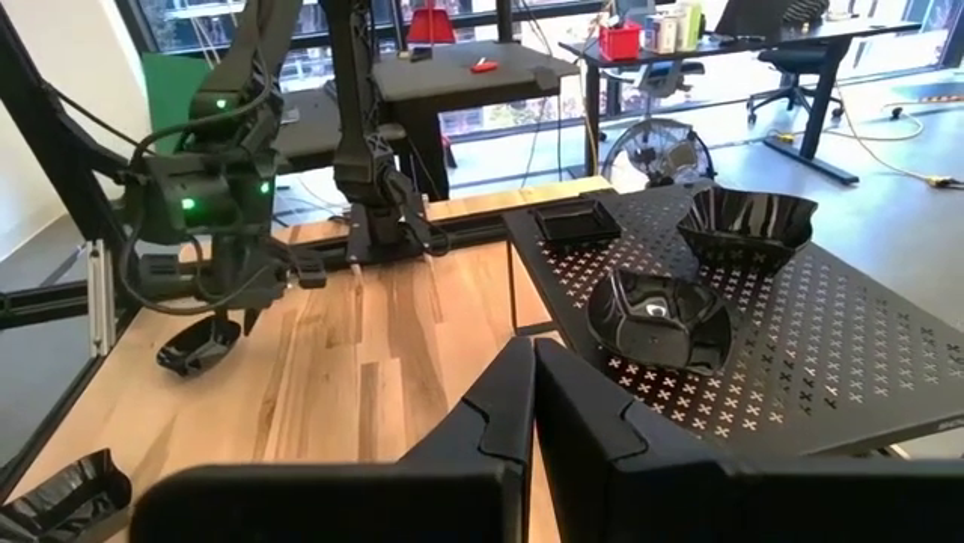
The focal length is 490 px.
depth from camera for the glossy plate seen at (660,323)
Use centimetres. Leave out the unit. 30.1
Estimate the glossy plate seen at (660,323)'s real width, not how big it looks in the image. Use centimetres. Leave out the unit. 8.7
